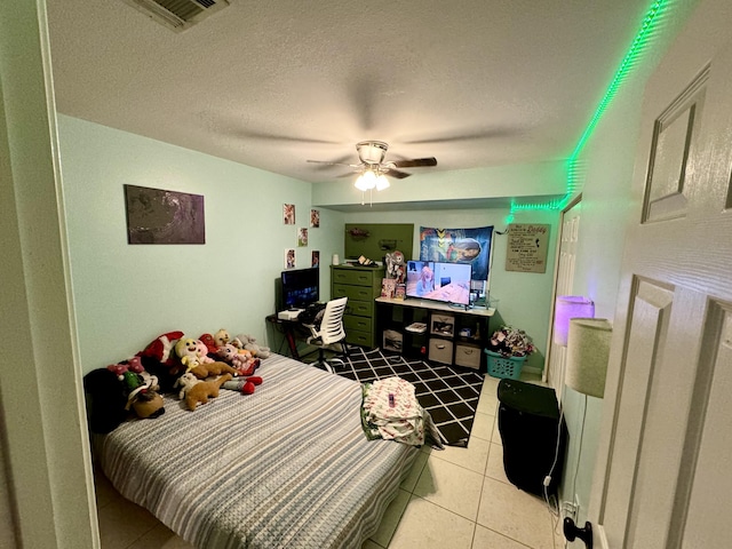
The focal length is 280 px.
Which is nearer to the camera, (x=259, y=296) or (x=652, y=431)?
(x=652, y=431)

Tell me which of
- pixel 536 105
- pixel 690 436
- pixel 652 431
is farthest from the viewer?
pixel 536 105

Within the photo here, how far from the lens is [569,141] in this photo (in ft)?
7.04

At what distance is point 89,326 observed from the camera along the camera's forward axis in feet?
6.70

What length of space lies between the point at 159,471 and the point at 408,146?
2.63 m

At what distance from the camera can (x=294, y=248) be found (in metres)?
3.77

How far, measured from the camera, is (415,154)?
2.50 metres

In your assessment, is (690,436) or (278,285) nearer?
(690,436)

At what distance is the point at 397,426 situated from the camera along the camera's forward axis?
193 cm

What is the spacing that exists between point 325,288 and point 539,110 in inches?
133

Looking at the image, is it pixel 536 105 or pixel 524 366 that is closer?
pixel 536 105

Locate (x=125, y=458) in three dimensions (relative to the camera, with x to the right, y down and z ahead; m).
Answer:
(-1.38, 1.05, 1.63)

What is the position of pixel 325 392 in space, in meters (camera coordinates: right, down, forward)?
(-0.33, 0.97, 2.32)

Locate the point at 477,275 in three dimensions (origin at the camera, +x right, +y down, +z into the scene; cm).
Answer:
(148, 1, 378)

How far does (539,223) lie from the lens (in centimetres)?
338

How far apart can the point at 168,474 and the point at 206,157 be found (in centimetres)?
249

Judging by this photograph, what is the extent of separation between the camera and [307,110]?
168 centimetres

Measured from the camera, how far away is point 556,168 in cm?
266

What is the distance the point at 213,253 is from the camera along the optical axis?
9.21ft

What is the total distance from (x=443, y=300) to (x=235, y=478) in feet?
10.0

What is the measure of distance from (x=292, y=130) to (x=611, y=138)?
6.04 ft

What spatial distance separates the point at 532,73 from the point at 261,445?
2422 millimetres

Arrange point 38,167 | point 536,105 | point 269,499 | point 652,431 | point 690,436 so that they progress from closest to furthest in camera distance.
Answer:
point 38,167 < point 690,436 < point 652,431 < point 269,499 < point 536,105
